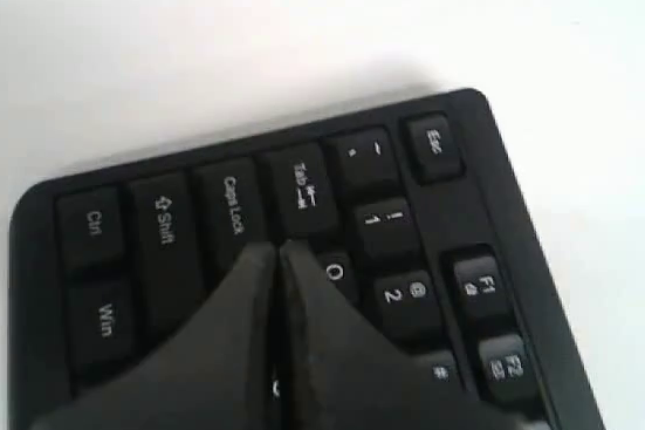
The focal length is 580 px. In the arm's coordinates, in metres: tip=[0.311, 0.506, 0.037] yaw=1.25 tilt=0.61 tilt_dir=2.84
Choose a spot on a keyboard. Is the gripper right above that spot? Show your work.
Keyboard: at (402, 196)
Going straight down, the gripper lands at: (273, 310)
Offset right in the picture ≈ 0.033 m
Offset up in the picture ≈ 0.030 m
Picture right, in the arm's axes = (cos(yaw), sin(yaw)) = (cos(1.25), sin(1.25)) = (0.315, 0.949)
Picture up, in the arm's axes = (-sin(yaw), cos(yaw)) = (-0.949, 0.315)
Move = offset right × picture right + offset up × picture up = 0.033 × (0.315, 0.949) + 0.030 × (-0.949, 0.315) = (-0.018, 0.041) m
New position = tip + move = (0.311, 0.506) + (-0.018, 0.041) = (0.293, 0.547) m
Distance to move = √((-0.018)² + 0.041²) = 0.045 m
Lined up (within 0.02 m)? 0.045 ≥ 0.02, so no
